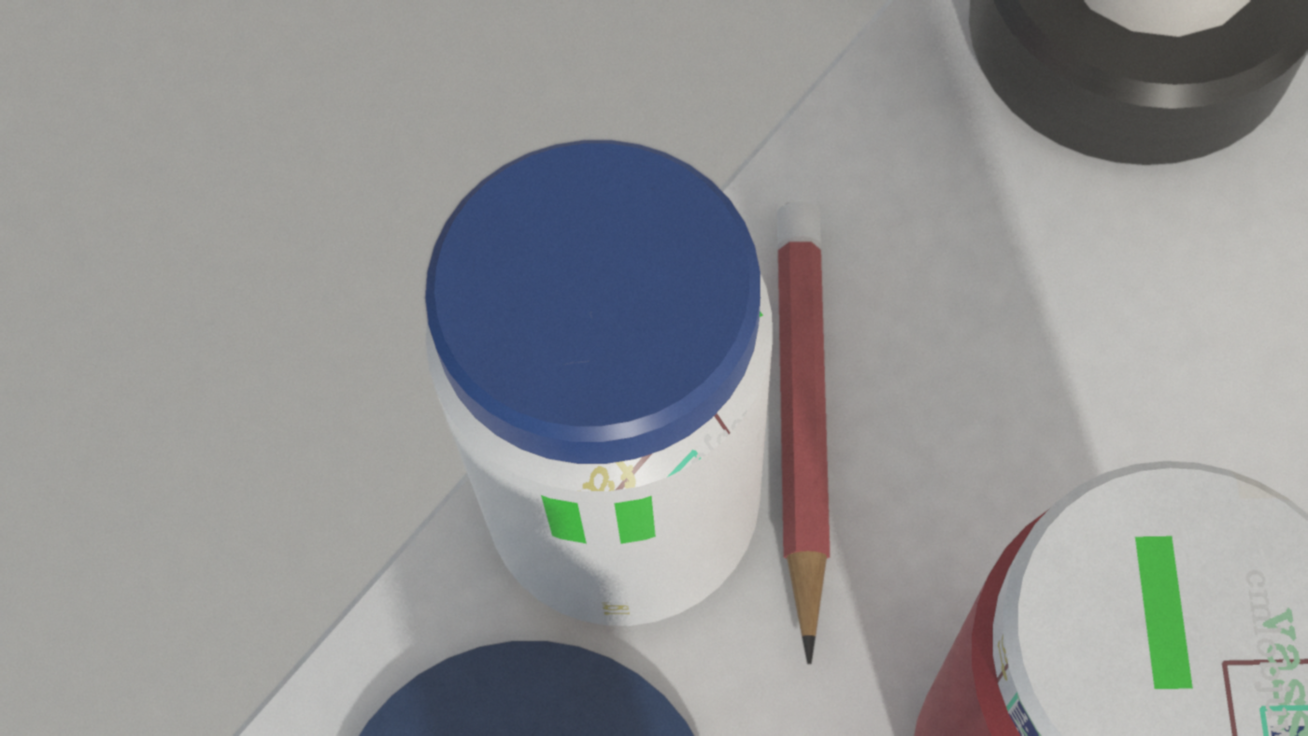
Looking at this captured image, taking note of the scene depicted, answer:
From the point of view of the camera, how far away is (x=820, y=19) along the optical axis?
1511 mm

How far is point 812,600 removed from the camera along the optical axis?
39.0 centimetres

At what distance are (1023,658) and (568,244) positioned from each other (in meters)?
0.105

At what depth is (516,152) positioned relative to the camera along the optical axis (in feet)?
4.813

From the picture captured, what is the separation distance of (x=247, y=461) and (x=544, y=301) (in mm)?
1108

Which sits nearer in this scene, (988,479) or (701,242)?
(701,242)

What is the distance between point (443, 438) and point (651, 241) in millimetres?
1077

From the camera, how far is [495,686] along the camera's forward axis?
0.389 metres

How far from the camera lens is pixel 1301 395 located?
41.5cm

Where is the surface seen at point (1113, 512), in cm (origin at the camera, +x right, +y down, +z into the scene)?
(7.4, 2.3, 27.9)

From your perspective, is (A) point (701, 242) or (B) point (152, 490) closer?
(A) point (701, 242)

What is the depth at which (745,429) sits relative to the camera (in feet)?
1.047

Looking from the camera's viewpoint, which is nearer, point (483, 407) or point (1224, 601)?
point (1224, 601)

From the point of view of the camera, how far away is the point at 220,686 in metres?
1.292

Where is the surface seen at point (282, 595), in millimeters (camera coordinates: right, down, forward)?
(-284, 174, 1318)

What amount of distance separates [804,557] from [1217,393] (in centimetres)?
11.1

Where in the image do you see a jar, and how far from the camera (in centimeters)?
[604, 375], 29.4 centimeters

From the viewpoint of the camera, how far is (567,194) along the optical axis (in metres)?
0.308
